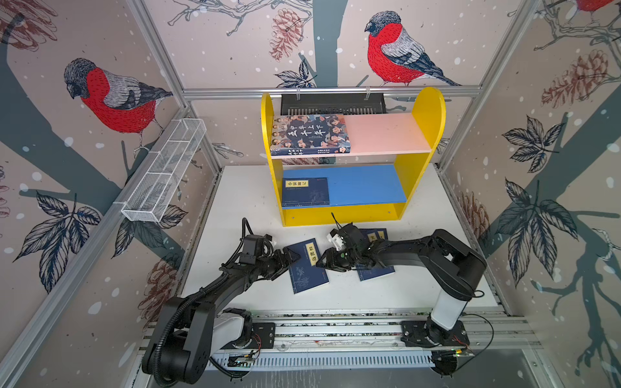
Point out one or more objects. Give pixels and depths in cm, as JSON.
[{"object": "illustrated colourful cover book", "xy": [293, 134], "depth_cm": 71.6}, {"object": "white wire mesh basket", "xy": [164, 167], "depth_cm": 80.3}, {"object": "yellow shelf with coloured boards", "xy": [372, 185], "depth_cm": 96.4}, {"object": "black round connector underneath", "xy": [448, 363], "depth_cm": 71.4}, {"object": "black slotted vent panel", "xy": [291, 104], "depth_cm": 93.1}]
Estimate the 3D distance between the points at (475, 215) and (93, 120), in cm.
135.6
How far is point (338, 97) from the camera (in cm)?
93.7
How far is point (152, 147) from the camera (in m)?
0.791
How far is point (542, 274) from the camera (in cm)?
70.0
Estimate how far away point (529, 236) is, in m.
0.741
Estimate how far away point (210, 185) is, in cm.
121.8
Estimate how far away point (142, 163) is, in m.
0.741
